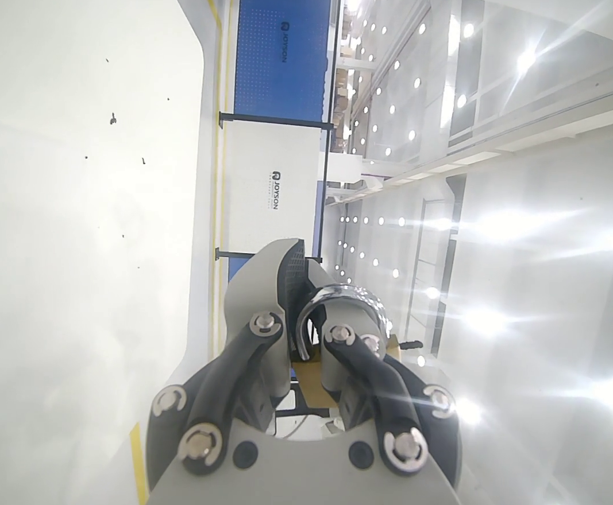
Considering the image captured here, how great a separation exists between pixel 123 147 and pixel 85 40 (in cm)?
10.1

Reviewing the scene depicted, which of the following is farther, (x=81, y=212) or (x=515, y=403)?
(x=515, y=403)

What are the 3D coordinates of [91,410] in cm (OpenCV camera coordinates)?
(-22.6, 16.5, 26.9)

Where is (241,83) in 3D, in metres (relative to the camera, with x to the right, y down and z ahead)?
(-0.645, -1.679, 2.758)

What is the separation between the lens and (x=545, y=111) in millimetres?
3172

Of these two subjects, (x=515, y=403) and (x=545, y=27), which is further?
(x=515, y=403)

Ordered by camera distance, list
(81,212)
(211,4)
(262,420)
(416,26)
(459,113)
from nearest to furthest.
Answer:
(262,420), (81,212), (211,4), (459,113), (416,26)

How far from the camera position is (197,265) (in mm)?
2606

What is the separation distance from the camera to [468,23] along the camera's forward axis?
4145mm

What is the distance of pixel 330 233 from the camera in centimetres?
739.1

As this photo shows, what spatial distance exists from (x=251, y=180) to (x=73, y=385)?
2.867 metres

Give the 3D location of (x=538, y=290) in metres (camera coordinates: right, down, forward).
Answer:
(3.045, 0.489, 3.428)

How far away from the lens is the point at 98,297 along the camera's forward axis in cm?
27.5

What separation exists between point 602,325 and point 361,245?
4.914m

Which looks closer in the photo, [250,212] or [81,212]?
[81,212]

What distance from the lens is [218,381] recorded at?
0.073 metres

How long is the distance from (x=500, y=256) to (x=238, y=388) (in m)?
4.781

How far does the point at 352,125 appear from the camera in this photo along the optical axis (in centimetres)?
715.9

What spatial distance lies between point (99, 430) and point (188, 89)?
498mm

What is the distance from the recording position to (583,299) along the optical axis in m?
3.012

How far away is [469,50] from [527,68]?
119.4cm

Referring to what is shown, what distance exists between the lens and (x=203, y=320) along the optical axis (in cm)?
292.1

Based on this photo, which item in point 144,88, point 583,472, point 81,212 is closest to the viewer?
point 81,212
